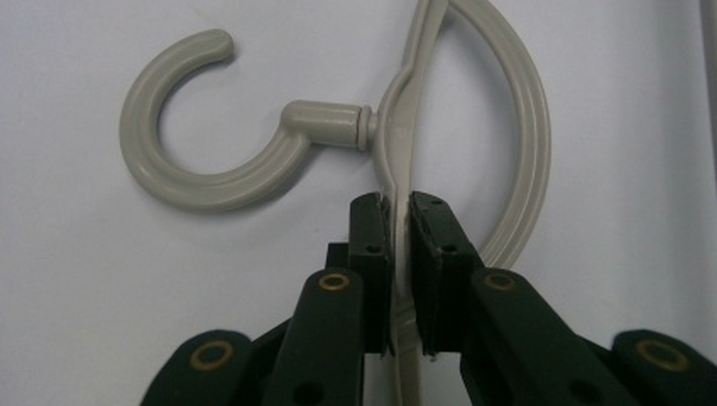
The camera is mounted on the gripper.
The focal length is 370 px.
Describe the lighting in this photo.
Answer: The lighting is soft and rather dim, with faint shadows on the pale surface.
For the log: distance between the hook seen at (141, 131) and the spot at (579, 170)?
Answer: about 14.1 centimetres
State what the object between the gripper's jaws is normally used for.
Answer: It looks like a hanger, which is normally used for hanging up clothes or similar items.
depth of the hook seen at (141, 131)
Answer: about 11.6 centimetres
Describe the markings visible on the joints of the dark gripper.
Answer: The joints have small brass-coloured rings on them.
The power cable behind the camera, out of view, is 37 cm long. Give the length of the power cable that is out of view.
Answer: The power cable is 37 cm long.
